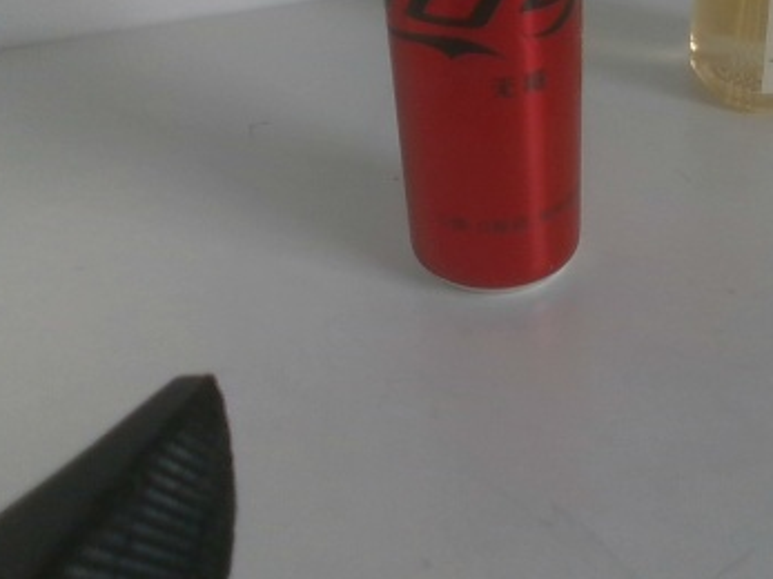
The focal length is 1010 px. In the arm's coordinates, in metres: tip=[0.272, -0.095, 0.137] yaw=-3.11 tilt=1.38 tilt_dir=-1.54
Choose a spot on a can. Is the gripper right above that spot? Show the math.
Can: pixel (477, 23)
Where the gripper would land: below the picture
Error right in the picture ≈ -0.010 m
Error up in the picture ≈ 0.156 m
Picture right, in the arm's axes = (cos(yaw), sin(yaw)) = (cos(-3.11), sin(-3.11)) = (-1.000, -0.032)
Picture up, in the arm's axes = (-sin(yaw), cos(yaw)) = (0.032, -1.000)
Move = error right × picture right + error up × picture up = -0.010 × (-1.000, -0.032) + 0.156 × (0.032, -1.000) = (0.015, -0.156) m
New position = tip + move = (0.272, -0.095) + (0.015, -0.156) = (0.287, -0.251) m
Distance to move = √(0.015² + (-0.156)²) = 0.157 m
Lined up (within 0.02 m)? 0.157 ≥ 0.02, so no
